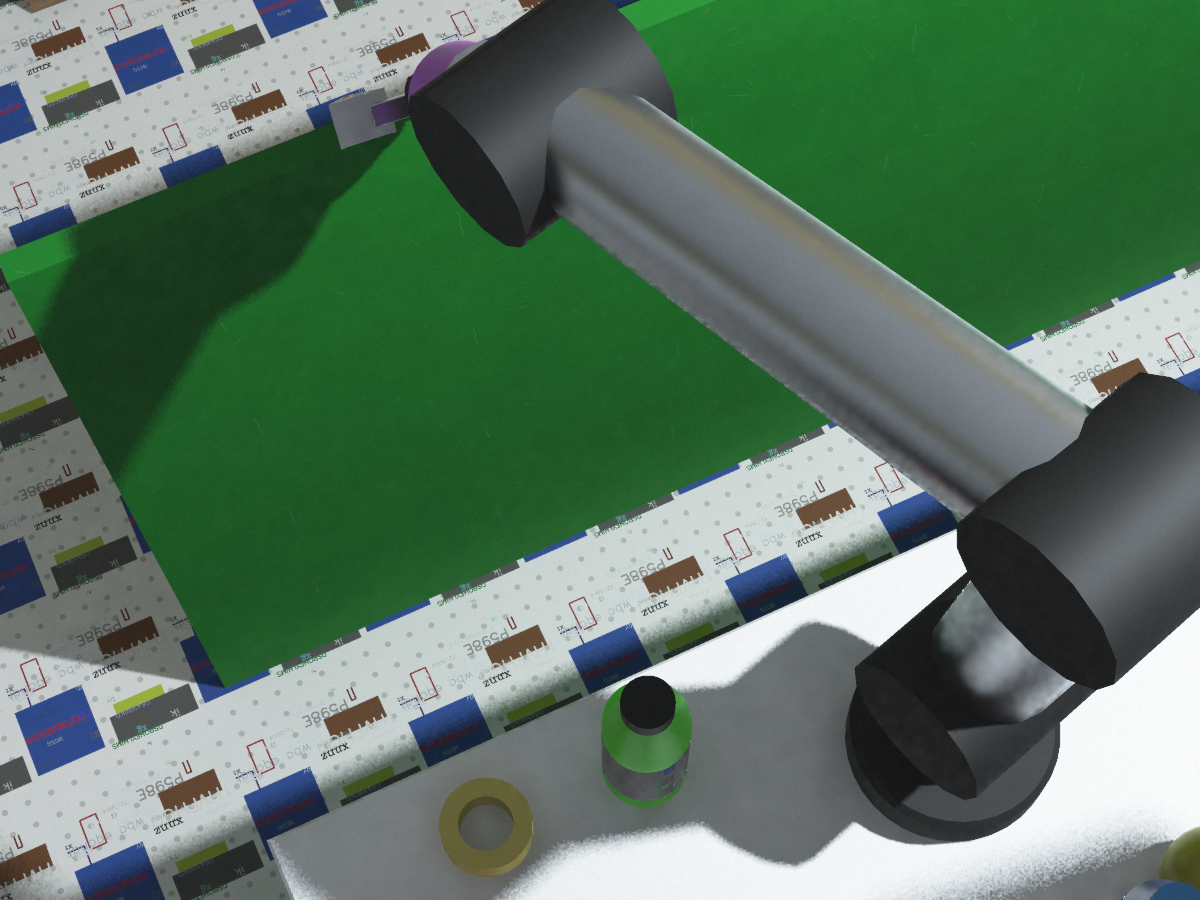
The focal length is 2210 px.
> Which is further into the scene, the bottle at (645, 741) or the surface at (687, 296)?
The bottle at (645, 741)
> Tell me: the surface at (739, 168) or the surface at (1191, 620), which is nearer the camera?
The surface at (739, 168)
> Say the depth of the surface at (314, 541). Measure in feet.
6.0 feet
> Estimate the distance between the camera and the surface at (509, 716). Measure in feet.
6.6 feet
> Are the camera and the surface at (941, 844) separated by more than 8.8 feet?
No
